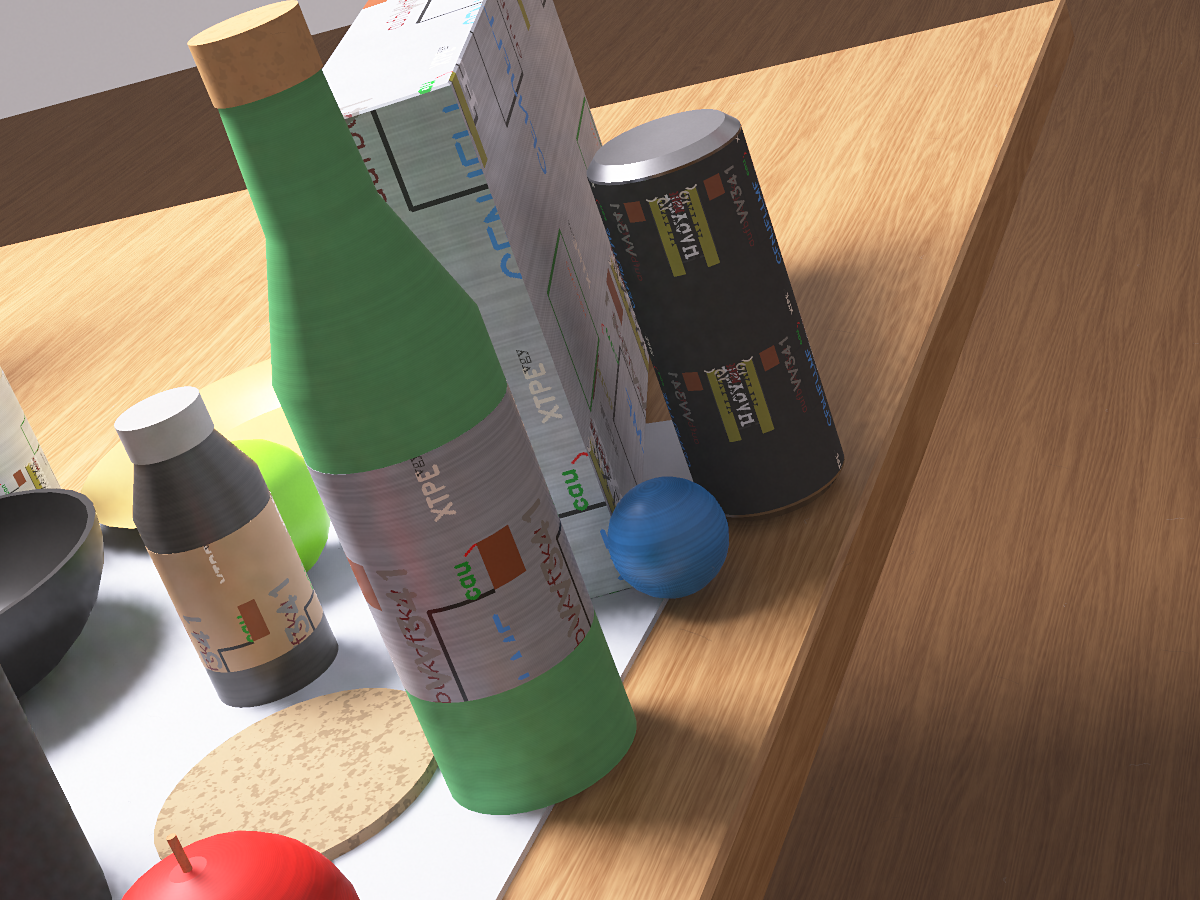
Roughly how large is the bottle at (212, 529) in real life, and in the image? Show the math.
Real span ~ 11.2 cm
Endpoints: (150, 397), (290, 694)
Apparent span = sqrt((290 - 150)**2 + (694 - 397)**2) = 328 px
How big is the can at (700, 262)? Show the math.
Real span ~ 14.0 cm
Endpoints: (653, 120), (784, 513)
Apparent span = sqrt((784 - 653)**2 + (513 - 120)**2) = 414 px
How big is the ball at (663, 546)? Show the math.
Real span ~ 3.9 cm
Endpoints: (641, 591), (695, 483)
Apparent span = sqrt((695 - 641)**2 + (591 - 483)**2) = 121 px
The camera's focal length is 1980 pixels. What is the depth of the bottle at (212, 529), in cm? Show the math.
Distance = focal length * real span / apparent span = 1980 * 11.2 / 328 = 67.6 cm
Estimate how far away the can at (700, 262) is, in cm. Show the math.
Distance = focal length * real span / apparent span = 1980 * 14.0 / 414 = 67.0 cm
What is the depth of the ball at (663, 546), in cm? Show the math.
Distance = focal length * real span / apparent span = 1980 * 3.9 / 121 = 63.8 cm
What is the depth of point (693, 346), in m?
0.650
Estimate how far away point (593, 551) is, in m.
0.661
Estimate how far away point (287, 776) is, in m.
0.622
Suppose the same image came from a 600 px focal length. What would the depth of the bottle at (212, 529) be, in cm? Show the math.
Distance = focal length * real span / apparent span = 600 * 11.2 / 328 = 20.5 cm
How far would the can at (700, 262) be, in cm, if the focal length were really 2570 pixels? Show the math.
Distance = focal length * real span / apparent span = 2570 * 14.0 / 414 = 86.9 cm
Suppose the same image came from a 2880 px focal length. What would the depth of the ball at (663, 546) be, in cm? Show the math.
Distance = focal length * real span / apparent span = 2880 * 3.9 / 121 = 92.8 cm
